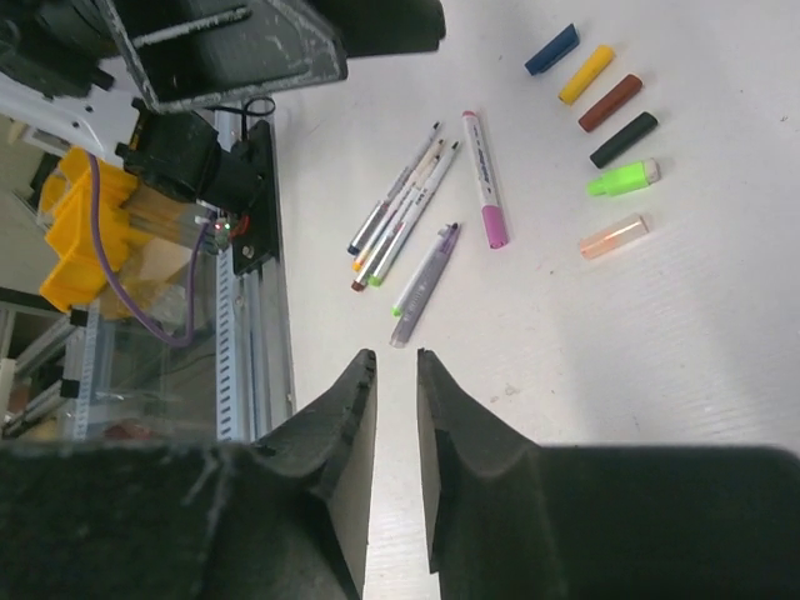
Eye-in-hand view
how far forward along the gripper's axis is the pen at pixel <426, 284> relative to the finger tips
[m] 0.16
What lateral correction lines the TCP up with the pen at pixel <426, 284> (m)? Use signs: + is right. 0.02
how far forward along the gripper's axis is the pink cap at pixel <493, 215> relative to the finger tips
[m] 0.19
Horizontal alignment with the pink cap at pixel <493, 215> requires moving which way, left or right? right
